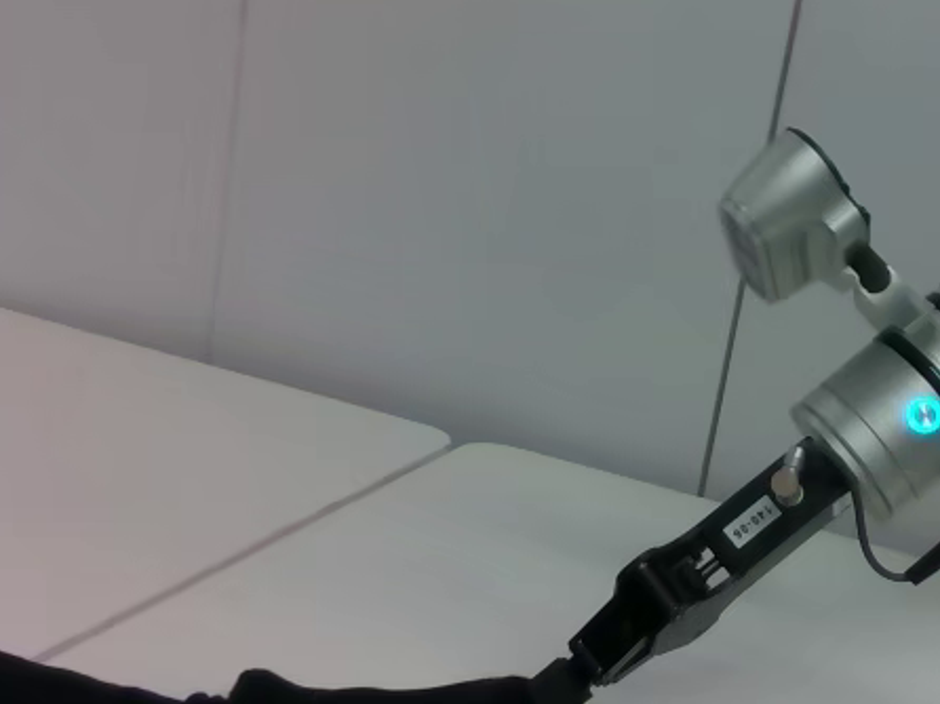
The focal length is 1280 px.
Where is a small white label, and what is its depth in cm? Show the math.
Location: (764, 513)
Edge pixels: (729, 540), (773, 504)
Apparent span = √((773 - 729)² + (540 - 504)²) = 57 px
Physical span ≈ 2.1 cm
Distance = focal length × physical span / apparent span = 1280 × 2.1 / 57 = 47.2 cm
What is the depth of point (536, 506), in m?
0.780
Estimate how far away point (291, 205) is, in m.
0.931
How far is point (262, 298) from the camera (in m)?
0.950
